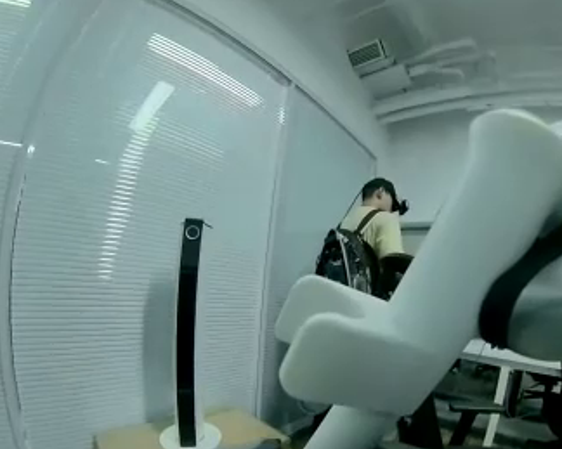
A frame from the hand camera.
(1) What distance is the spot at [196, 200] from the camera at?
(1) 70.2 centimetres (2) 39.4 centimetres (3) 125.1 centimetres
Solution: (3) 125.1 centimetres
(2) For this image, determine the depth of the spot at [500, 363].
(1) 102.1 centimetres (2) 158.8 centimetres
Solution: (1) 102.1 centimetres
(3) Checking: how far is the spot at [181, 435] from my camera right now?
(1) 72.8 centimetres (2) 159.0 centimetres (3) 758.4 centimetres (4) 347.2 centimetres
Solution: (1) 72.8 centimetres
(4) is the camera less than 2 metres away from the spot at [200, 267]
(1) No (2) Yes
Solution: (2) Yes
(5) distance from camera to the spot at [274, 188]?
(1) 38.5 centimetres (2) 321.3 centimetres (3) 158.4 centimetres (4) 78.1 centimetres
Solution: (3) 158.4 centimetres
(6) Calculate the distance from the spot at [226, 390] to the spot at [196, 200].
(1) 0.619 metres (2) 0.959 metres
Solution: (2) 0.959 metres
